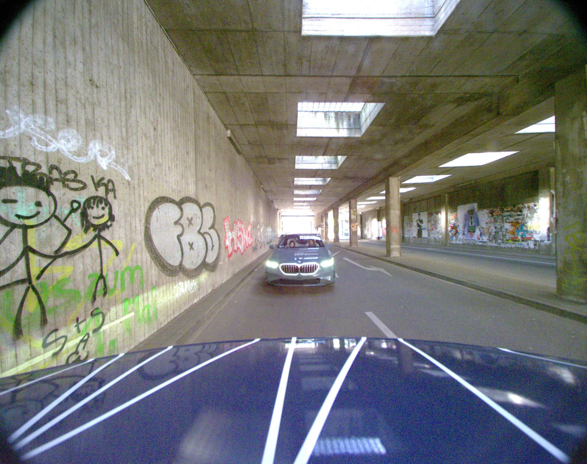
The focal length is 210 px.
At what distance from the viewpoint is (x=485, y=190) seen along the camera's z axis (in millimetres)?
14183

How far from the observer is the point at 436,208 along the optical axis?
1917 cm

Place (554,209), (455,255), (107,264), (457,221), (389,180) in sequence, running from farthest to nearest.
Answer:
1. (457,221)
2. (455,255)
3. (389,180)
4. (554,209)
5. (107,264)

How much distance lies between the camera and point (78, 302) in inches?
80.0

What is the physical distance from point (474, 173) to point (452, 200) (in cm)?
542

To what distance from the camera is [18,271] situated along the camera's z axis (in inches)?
63.3

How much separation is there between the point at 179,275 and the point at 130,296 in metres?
1.18

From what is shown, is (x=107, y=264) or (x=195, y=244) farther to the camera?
(x=195, y=244)

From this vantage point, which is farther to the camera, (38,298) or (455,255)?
(455,255)

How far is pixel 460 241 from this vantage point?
16.5 metres

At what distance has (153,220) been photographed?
3158mm

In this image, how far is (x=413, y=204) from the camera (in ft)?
74.9

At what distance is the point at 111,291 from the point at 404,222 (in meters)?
27.1

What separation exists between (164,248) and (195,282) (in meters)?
1.30

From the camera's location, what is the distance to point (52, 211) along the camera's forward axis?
184cm

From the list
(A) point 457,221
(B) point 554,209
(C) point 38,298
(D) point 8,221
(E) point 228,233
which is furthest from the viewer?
(A) point 457,221

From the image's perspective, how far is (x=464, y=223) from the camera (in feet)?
52.6

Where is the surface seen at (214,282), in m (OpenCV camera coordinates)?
(-2.15, 1.28, 5.52)

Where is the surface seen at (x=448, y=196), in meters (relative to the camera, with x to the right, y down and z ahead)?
(13.11, -3.25, 17.53)

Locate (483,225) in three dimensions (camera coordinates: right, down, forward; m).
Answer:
(13.24, -0.59, 14.47)

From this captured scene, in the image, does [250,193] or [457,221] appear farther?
[457,221]

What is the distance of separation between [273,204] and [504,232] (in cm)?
1868

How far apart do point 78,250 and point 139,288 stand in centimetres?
98
